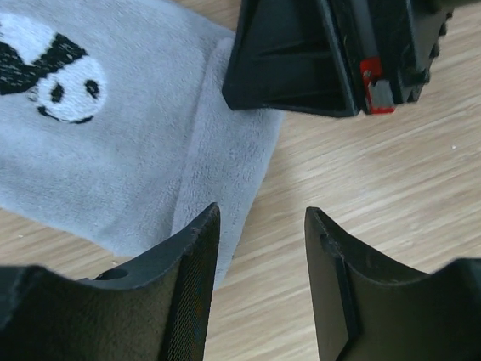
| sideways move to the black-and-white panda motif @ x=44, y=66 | Left: 11.5 centimeters. |
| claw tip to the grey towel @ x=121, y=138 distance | 9.3 centimeters. |
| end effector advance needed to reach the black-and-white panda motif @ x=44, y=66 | 7.2 centimeters. |
